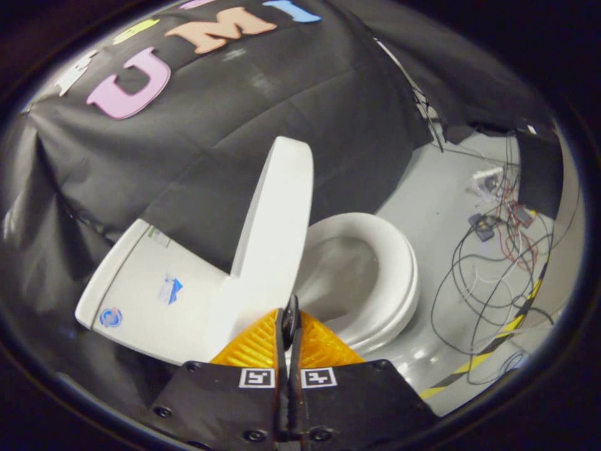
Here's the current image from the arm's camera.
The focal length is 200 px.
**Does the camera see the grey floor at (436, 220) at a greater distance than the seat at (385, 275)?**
yes

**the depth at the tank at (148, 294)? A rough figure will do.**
30 cm

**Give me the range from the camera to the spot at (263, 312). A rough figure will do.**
13 cm

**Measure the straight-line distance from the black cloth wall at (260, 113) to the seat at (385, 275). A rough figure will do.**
62 cm

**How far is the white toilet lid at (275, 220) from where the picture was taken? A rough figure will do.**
13 cm

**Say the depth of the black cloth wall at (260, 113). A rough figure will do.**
56 cm

